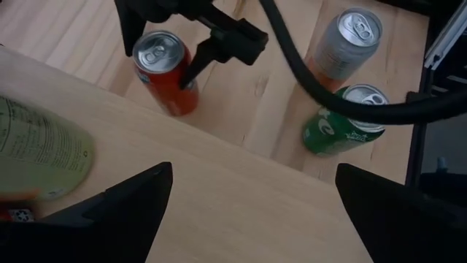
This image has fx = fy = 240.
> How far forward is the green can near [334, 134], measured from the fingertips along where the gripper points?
15.0 centimetres
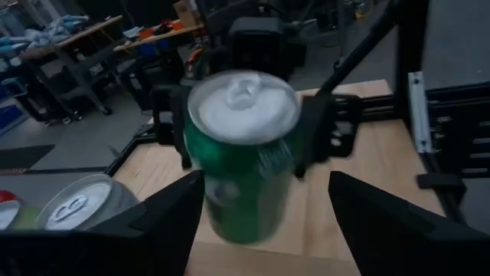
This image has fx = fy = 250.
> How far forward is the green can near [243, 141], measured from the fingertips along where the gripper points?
1.0 centimetres
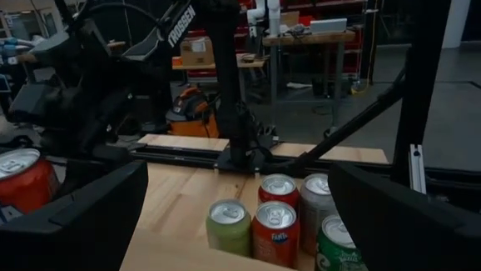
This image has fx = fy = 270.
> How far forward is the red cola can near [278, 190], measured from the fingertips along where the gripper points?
25.8 centimetres
